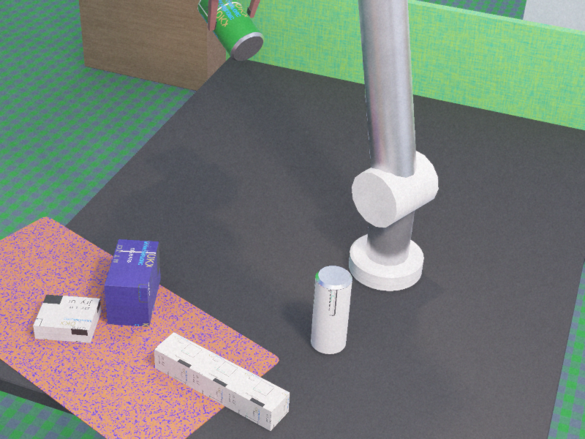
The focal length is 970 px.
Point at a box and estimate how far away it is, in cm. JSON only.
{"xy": [67, 318], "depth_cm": 145.3}
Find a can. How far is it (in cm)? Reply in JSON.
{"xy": [235, 29], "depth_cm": 162.8}
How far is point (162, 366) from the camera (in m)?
1.402
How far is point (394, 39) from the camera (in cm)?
139.1
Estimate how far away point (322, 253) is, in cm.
165.7
